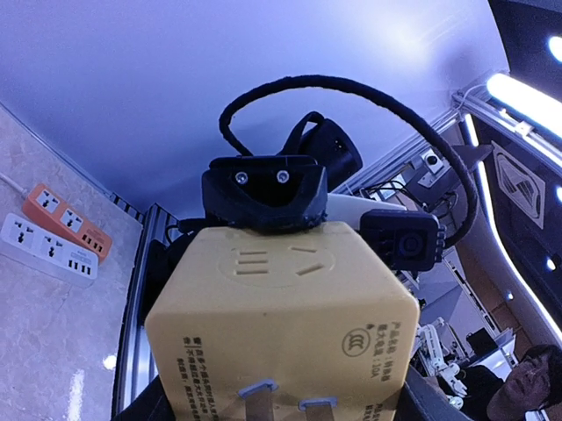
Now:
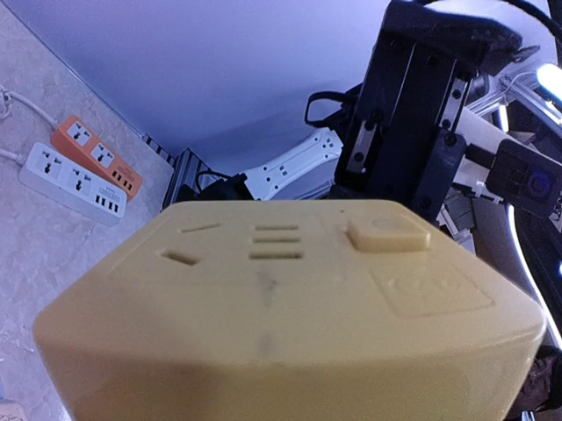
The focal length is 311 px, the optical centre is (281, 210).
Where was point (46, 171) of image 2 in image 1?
[20, 240]
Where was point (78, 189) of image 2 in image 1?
[51, 255]
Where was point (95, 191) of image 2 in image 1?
[67, 256]
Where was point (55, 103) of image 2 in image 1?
[23, 171]
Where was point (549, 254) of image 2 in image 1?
[534, 252]
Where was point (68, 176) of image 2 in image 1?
[41, 244]
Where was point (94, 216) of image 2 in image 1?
[69, 279]
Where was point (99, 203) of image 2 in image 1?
[72, 267]
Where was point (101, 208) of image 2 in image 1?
[74, 272]
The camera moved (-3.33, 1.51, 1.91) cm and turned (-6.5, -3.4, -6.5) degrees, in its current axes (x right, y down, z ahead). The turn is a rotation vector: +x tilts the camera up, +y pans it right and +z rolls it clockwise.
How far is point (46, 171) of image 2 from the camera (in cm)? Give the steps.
Same point in image 1: (20, 240)
Lens distortion: too large to triangulate
Depth by eye ≈ 30.8 cm
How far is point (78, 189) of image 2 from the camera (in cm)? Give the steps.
Same point in image 1: (51, 255)
Lens distortion: too large to triangulate
Depth by eye ≈ 34.7 cm
